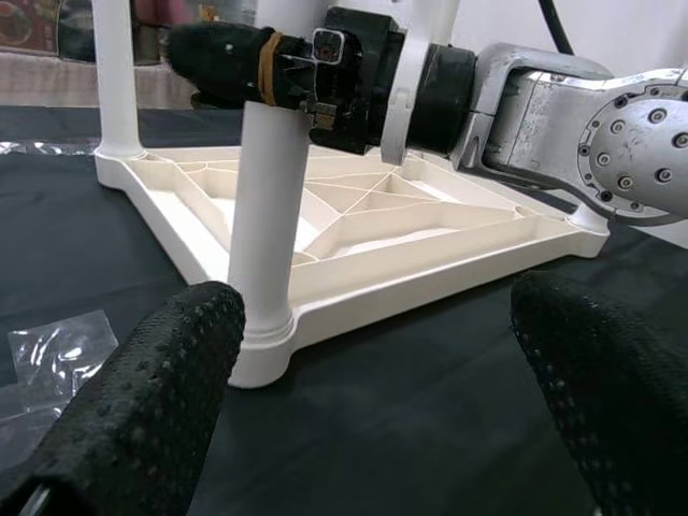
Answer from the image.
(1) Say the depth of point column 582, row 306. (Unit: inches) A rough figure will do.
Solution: 3 inches
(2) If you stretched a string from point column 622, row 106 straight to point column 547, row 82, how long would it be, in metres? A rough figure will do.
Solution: 0.03 metres
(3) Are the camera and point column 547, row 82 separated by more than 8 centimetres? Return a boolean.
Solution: true
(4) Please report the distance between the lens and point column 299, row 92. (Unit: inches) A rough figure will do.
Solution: 7 inches
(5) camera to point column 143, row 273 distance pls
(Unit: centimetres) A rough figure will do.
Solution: 32 centimetres
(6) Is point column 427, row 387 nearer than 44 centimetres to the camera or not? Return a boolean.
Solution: true
